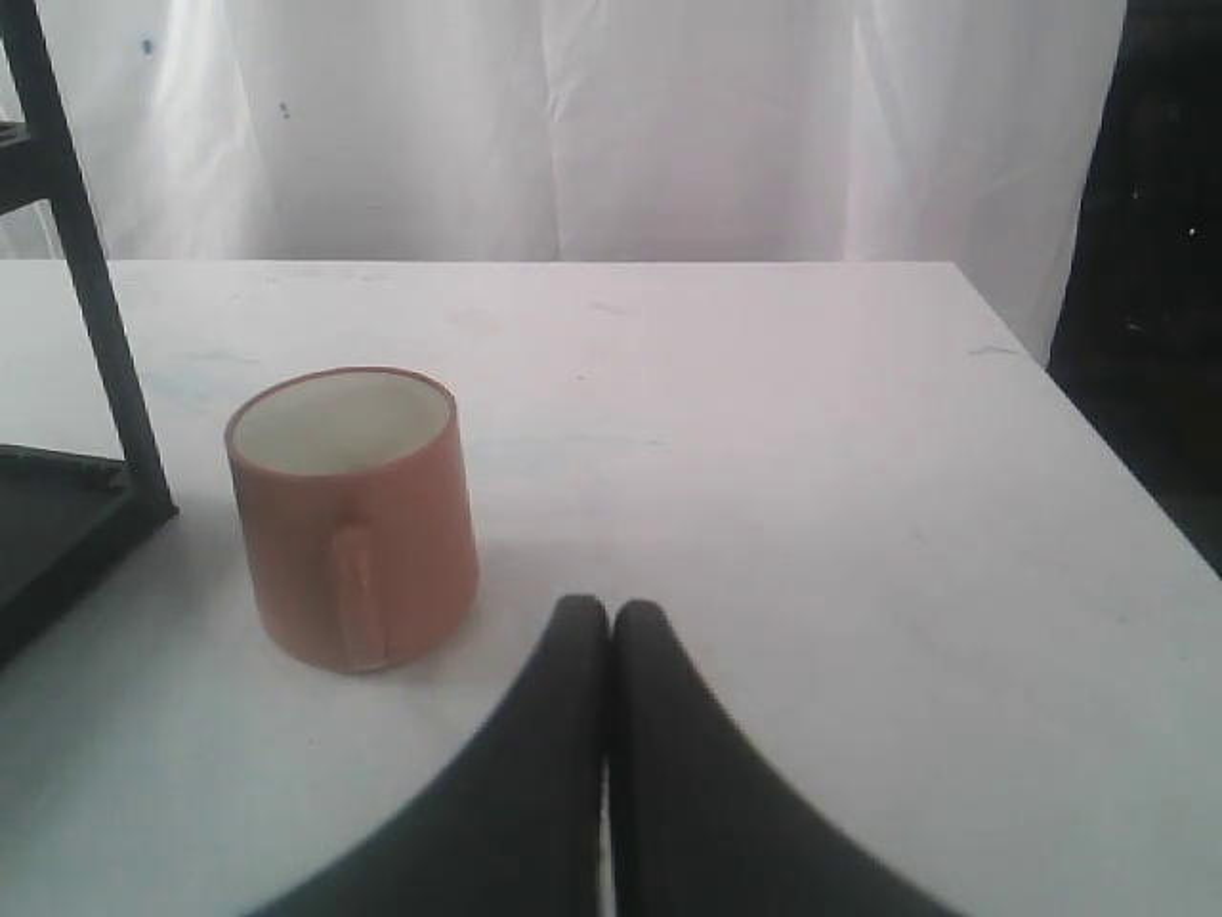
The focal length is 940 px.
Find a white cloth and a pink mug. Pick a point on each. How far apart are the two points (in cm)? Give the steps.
White cloth: at (270, 128), depth ≈ 76.1 cm
Pink mug: at (396, 574), depth ≈ 33.0 cm
Offset in the image plane ≈ 34.9 cm
Depth offset = 76.1 − 33.0 = 43.1 cm
Straight-line distance = √(offset in the image plane² + depth offset²) = √(34.9² + 43.1²) = 55.5 cm
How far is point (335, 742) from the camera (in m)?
0.328
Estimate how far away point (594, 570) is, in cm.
40.7
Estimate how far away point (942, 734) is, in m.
0.328
